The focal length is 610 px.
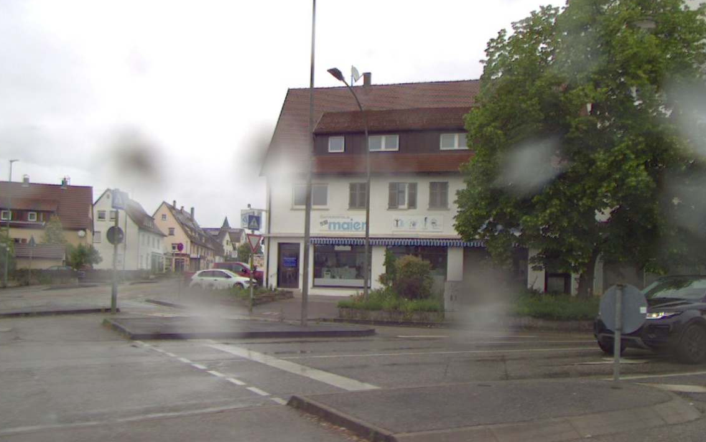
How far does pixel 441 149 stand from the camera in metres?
34.1

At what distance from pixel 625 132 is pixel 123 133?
1657 centimetres

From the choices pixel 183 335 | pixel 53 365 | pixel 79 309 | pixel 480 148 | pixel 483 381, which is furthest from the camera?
pixel 480 148

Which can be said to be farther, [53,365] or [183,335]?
[183,335]

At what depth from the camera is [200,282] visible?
34523mm

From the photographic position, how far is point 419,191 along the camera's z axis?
33552 millimetres

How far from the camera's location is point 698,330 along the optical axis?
471 inches

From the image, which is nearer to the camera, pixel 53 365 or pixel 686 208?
pixel 53 365

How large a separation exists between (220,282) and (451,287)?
51.8ft

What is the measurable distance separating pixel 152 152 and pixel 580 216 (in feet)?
50.2

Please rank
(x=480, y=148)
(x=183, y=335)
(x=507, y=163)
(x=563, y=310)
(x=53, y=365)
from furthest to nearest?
(x=507, y=163) → (x=480, y=148) → (x=563, y=310) → (x=183, y=335) → (x=53, y=365)

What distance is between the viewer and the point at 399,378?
8.31 meters

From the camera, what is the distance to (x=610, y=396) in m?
6.96

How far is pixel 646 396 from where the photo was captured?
698 centimetres

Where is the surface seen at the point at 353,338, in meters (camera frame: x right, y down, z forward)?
(-0.01, 2.44, 13.06)

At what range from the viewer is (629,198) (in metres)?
24.0

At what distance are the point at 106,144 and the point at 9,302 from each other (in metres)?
5.78

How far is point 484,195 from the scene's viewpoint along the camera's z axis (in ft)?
77.9

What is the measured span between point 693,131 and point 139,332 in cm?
1896

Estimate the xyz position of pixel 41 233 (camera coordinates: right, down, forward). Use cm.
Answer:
(-3148, 115, 5930)

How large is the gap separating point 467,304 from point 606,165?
256 inches

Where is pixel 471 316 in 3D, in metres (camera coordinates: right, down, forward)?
(4.08, 3.24, 21.72)

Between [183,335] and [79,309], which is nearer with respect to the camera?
[183,335]
